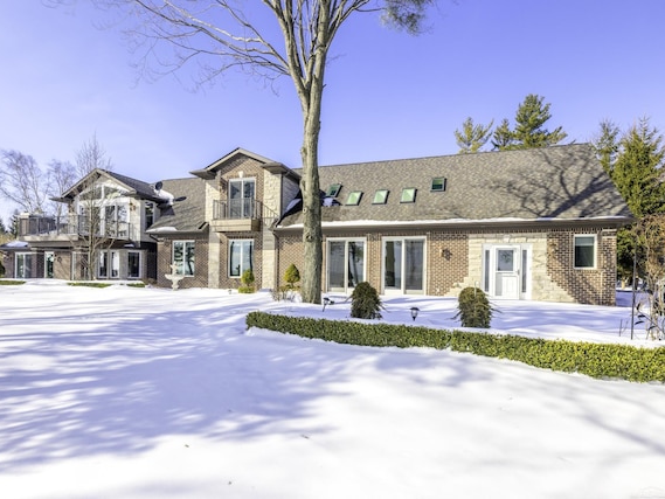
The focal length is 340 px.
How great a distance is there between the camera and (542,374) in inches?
201

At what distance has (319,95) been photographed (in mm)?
9587

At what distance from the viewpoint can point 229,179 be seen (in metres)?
17.2

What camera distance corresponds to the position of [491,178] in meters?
15.4

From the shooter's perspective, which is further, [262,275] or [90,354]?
[262,275]

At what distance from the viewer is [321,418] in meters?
3.71

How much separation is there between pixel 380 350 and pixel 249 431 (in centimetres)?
318

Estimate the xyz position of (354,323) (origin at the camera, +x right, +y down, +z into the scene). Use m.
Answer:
(0.40, 1.36, 6.37)

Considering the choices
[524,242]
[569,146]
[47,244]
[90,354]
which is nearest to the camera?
[90,354]

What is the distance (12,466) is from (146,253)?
20.2 m

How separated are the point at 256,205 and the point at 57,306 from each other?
879 centimetres

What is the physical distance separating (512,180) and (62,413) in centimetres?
1622

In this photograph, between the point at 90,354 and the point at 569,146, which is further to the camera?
the point at 569,146

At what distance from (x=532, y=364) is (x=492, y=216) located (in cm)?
901

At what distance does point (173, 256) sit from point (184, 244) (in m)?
0.88

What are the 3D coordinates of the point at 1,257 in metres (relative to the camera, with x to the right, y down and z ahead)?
(-25.86, 0.64, 26.17)

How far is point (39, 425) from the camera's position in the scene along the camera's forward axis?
3.28 metres

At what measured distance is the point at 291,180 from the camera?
17.6m

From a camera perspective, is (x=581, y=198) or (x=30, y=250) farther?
(x=30, y=250)

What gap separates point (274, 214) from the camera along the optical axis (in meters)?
16.4

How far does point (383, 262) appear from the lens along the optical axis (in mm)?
14501

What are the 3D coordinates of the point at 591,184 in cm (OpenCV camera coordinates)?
(1007, -255, 1372)

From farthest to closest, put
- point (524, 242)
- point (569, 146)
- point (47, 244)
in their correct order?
point (47, 244), point (569, 146), point (524, 242)
